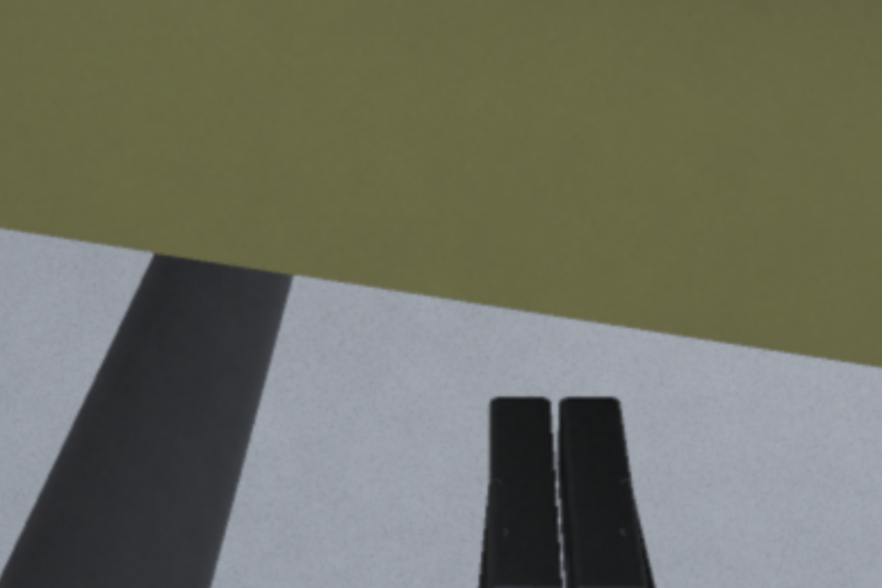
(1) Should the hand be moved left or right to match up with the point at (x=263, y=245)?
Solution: To grasp the point at (x=263, y=245), the jaws have to slide left.
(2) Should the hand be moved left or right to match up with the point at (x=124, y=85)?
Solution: To grasp the point at (x=124, y=85), the jaws have to slide left.
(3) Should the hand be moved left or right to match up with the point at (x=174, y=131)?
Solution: To grasp the point at (x=174, y=131), the jaws have to slide left.
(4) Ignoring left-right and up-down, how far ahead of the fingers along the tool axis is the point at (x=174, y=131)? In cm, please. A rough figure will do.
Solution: The remaining forward travel before the fingers are even with the point at (x=174, y=131) is 16 cm.
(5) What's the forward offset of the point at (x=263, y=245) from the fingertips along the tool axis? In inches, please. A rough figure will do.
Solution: The approach depth from the fingertips to the point at (x=263, y=245) is about 6 in.
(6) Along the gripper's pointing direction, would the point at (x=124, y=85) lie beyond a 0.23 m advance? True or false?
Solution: False
